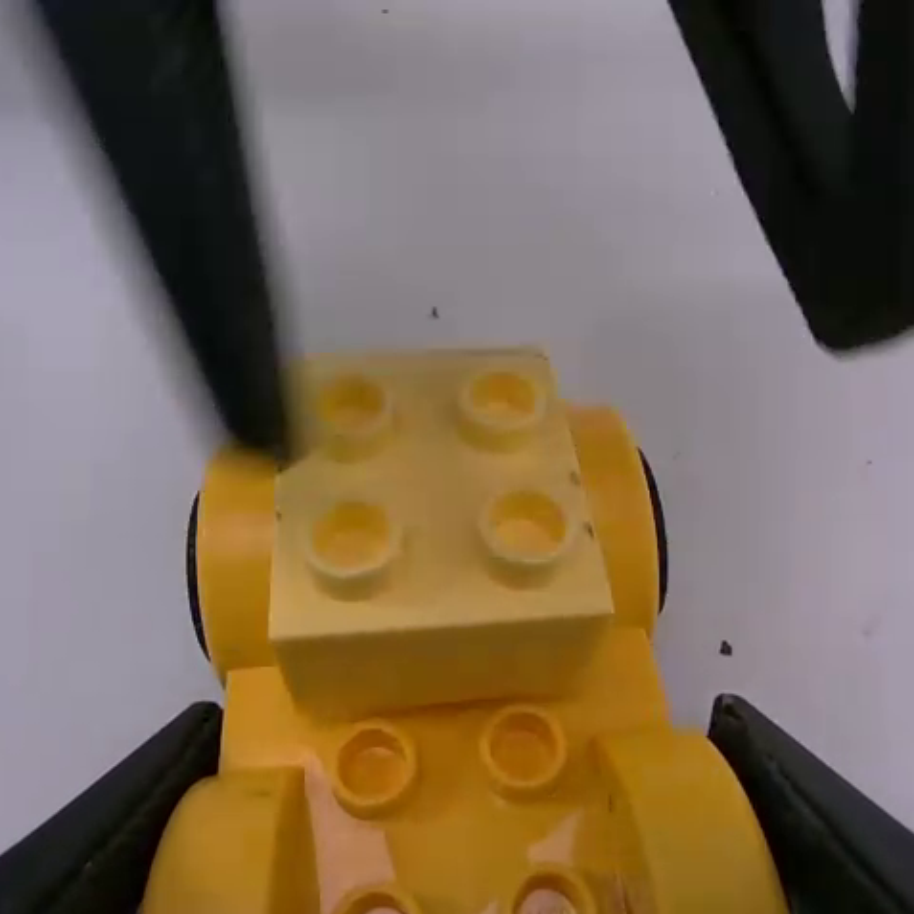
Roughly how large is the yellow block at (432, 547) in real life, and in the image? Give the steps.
Real span ≈ 3.9 cm
Opposite edges: (412, 354), (449, 701)
Apparent span = √((449 - 412)² + (701 - 354)²) = 349 px
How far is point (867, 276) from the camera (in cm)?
6.8
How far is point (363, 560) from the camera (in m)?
0.075
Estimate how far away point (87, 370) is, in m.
0.157
